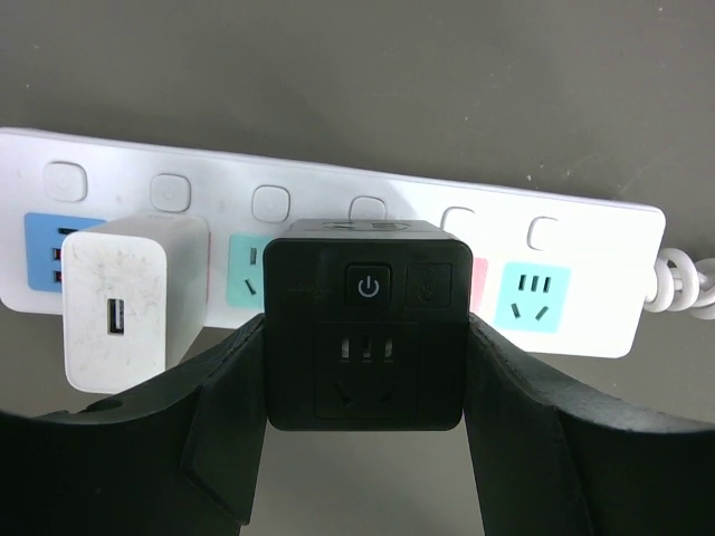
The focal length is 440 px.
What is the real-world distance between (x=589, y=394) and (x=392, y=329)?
2.12 inches

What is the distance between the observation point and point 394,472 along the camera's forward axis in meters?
0.262

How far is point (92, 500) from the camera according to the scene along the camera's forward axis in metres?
0.057

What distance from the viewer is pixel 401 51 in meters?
0.204

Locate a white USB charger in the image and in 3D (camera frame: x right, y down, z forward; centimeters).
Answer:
(132, 302), at (-7.4, 1.1, 13.8)

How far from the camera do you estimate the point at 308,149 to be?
8.31 inches

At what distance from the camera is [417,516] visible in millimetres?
273

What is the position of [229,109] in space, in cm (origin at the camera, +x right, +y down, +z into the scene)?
(-6.3, -7.4, 20.4)

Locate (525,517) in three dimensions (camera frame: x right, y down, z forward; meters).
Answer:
(0.031, 0.047, 0.082)

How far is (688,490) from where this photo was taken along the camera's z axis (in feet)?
0.145

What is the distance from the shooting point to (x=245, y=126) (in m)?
0.206

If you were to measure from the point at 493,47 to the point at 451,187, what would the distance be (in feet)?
0.244

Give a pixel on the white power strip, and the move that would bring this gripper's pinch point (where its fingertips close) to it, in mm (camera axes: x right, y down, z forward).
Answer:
(581, 218), offset (101, -43, 54)

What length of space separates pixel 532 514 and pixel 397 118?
7.01 inches

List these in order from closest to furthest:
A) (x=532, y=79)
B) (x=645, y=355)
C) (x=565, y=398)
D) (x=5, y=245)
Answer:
(x=565, y=398) → (x=5, y=245) → (x=532, y=79) → (x=645, y=355)

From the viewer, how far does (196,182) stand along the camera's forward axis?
0.603ft

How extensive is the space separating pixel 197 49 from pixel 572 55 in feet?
0.586

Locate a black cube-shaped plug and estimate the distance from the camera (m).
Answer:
(365, 293), 0.121 m

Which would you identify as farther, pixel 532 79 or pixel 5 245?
pixel 532 79

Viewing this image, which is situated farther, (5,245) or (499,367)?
(5,245)
